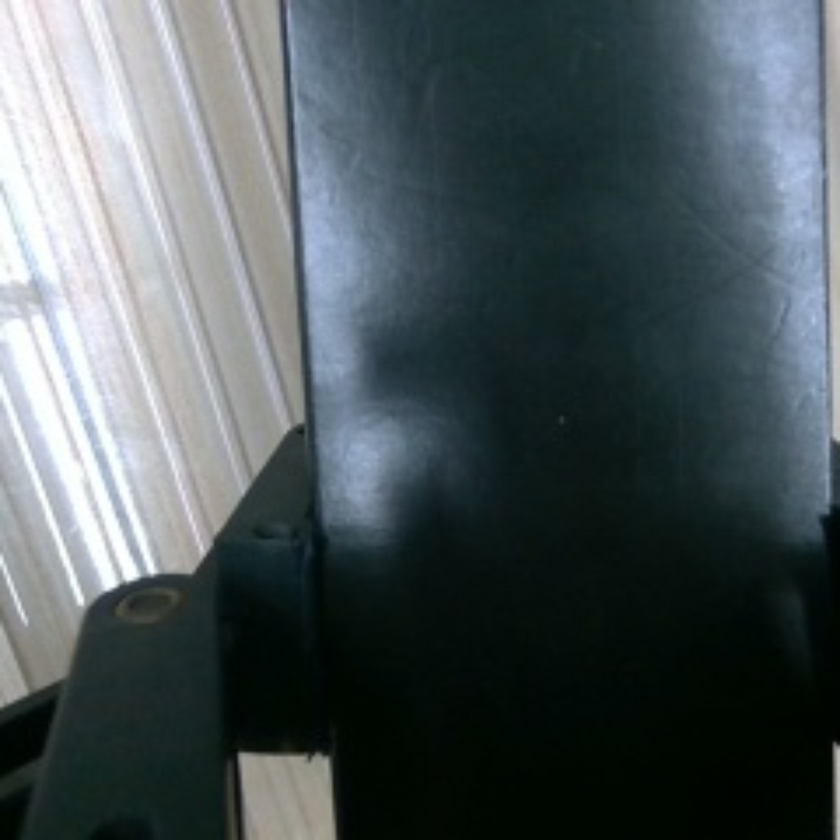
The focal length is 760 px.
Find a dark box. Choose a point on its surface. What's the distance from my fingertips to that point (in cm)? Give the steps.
Where the fingertips would meet: pixel (542, 463), depth ≈ 11.2 cm
Dark box: pixel (554, 351), depth ≈ 7.3 cm
Ahead = object depth - fingertip depth = 7.3 - 11.2 = -3.9 cm
Right of the fingertips ≈ -0.2 cm
Down from the fingertips ≈ -1.3 cm
Total distance = √(ahead² + right² + down²) = √((-3.9)² + (-0.2)² + (-1.3)²) = 4.1 cm
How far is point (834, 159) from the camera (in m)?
0.155
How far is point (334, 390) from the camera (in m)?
0.074
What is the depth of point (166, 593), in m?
0.069
